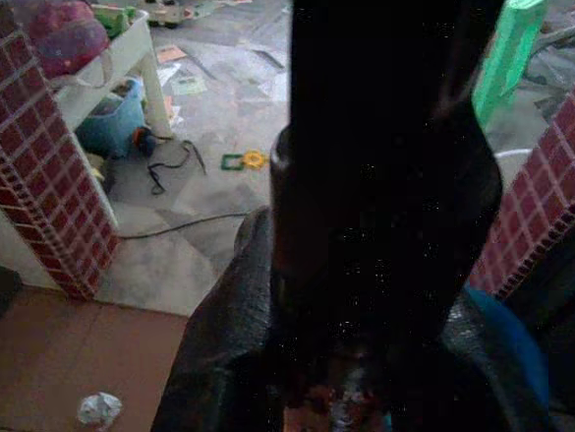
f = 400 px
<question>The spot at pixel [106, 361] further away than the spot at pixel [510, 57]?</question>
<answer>No.</answer>
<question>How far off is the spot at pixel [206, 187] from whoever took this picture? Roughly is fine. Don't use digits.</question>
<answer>One hundred nineteen centimetres.</answer>
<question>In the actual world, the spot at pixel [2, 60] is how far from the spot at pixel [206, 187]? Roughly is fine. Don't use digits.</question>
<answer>Sixty-four centimetres.</answer>
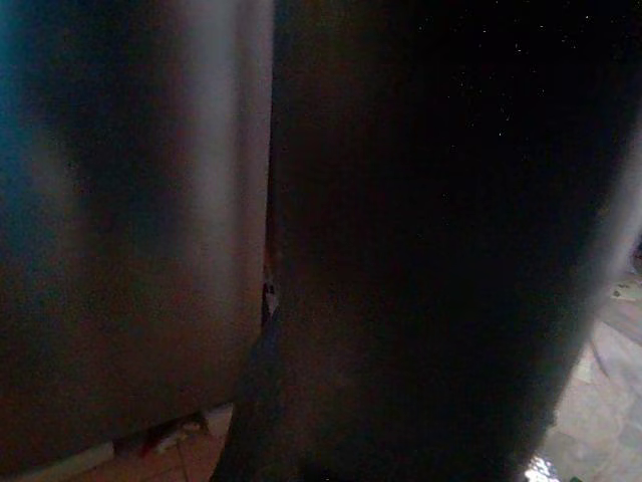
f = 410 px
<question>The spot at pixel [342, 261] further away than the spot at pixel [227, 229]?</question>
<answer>No.</answer>
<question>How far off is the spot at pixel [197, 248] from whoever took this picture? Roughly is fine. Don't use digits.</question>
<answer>Seventy-five centimetres.</answer>
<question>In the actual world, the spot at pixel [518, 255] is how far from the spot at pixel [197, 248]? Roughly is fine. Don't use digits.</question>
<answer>Seventy-four centimetres.</answer>
